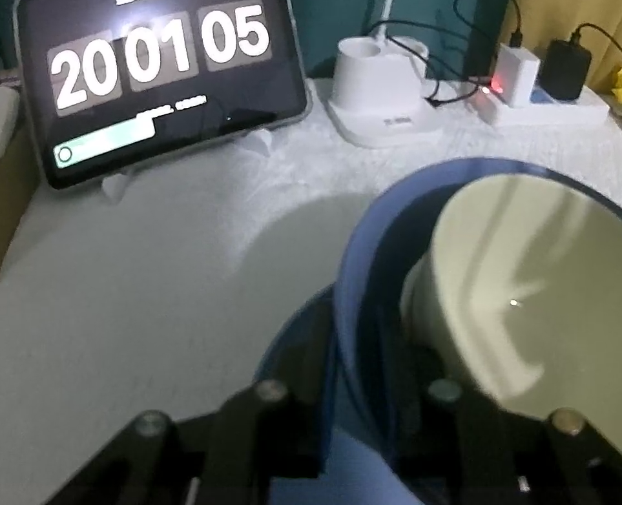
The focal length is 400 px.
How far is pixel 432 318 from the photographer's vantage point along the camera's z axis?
0.102 metres

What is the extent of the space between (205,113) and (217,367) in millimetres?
209

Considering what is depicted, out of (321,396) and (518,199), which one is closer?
(321,396)

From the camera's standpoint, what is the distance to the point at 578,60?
0.325m

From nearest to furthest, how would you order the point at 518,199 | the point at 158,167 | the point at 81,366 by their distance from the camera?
the point at 518,199
the point at 81,366
the point at 158,167

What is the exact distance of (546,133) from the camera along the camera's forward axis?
14.23 inches

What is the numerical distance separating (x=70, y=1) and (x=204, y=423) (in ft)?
1.095

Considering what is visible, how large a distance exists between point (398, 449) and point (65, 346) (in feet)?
0.752

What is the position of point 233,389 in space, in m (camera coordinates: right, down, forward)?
(-0.043, 0.075, 0.206)

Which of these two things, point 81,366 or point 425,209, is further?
point 81,366

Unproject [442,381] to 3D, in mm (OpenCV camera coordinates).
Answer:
(28, 28, 80)

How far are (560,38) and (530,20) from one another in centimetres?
5.4

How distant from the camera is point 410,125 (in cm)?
34.8

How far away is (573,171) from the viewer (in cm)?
32.2

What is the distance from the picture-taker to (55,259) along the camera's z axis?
0.257m

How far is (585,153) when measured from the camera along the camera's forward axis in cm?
34.2

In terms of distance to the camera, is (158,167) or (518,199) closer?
(518,199)

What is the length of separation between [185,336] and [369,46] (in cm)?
30.0

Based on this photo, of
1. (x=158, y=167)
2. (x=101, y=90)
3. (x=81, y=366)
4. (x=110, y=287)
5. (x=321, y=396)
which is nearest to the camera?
(x=321, y=396)

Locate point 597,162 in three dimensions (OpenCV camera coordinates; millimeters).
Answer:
(302, -91, 333)

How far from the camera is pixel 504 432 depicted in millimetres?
61

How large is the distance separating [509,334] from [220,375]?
15.0cm

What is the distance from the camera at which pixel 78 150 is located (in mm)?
278
